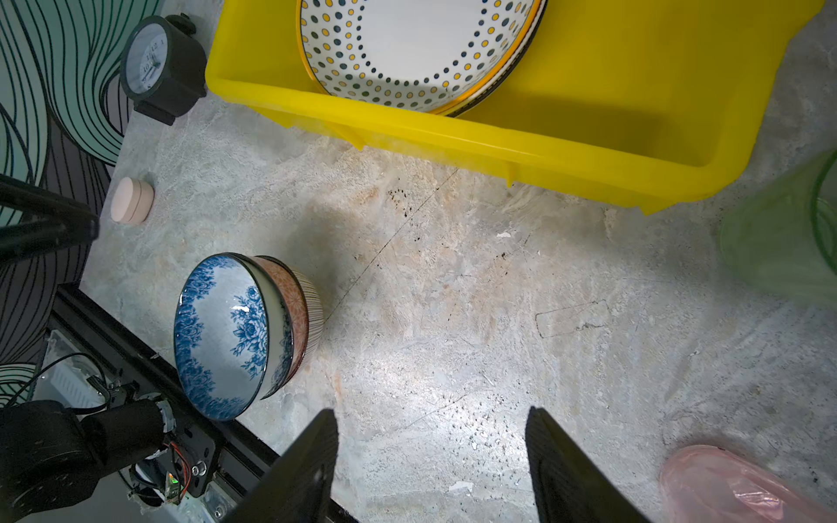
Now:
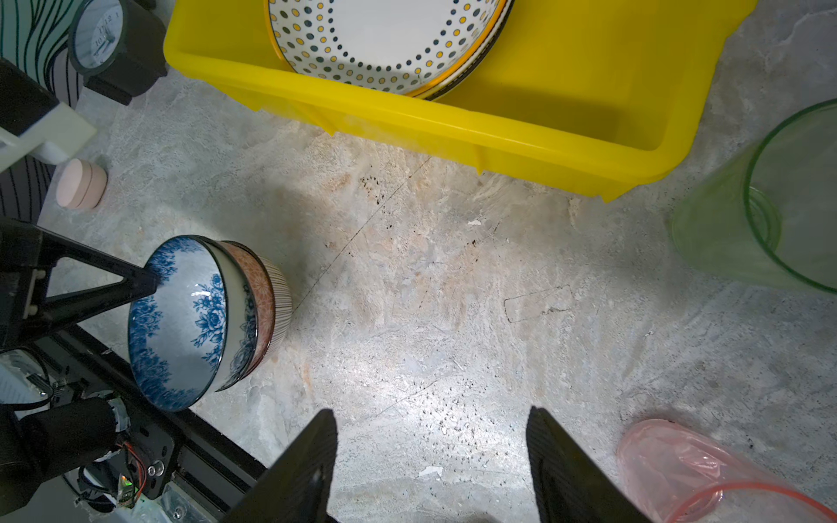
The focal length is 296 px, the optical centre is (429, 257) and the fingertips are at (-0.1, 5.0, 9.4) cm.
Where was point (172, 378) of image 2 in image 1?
[216, 387]
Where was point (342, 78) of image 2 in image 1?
[371, 94]
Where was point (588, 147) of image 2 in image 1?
[629, 164]
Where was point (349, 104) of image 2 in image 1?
[378, 124]
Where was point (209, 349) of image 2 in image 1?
[248, 358]
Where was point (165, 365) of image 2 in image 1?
[208, 374]
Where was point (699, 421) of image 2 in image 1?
[753, 449]
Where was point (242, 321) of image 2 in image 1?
[281, 337]
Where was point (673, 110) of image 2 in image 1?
[726, 124]
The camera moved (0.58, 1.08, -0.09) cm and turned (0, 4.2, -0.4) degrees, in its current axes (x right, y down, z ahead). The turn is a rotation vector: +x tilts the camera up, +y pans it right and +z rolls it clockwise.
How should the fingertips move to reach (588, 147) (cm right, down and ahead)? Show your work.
In image 1: (629, 164)
Lens distortion: small
Without the rotation = (629, 164) rotated by (0, -4.2, 0.4) degrees = (599, 169)
Parallax in y = 169 - 147 = 22 px
Pixels from centre = 169 - 257 = -88 px
Depth = (focal length * move down - pixels from centre * move ahead) / parallax = (296 * 1.08 - (-88) * (-0.09)) / 22 = (319.68 - 7.92) / 22 = 311.76 / 22 = 14.2 cm
Right of the camera: about 7.6 cm
Down from the camera: about -5.0 cm
From the fingertips = (right, down, depth) - fingertips = (7.6, -5.0, 14.2) - (-0.1, 5.0, 9.4) = (7.7, -10.0, 4.8) cm
If I closed now, would that point be between the fingertips? no
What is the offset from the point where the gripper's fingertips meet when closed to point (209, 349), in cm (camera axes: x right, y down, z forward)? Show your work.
In image 1: (248, 358)
Lens distortion: small, but non-square pixels can throw off triangulation
Estimated depth: about 25.9 cm
Right of the camera: about -19.4 cm
Down from the camera: about 7.6 cm
From the fingertips = (right, down, depth) - fingertips = (-19.4, 7.6, 25.9) - (-0.1, 5.0, 9.4) = (-19.3, 2.6, 16.5) cm
If I closed now, would that point be between the fingertips? no
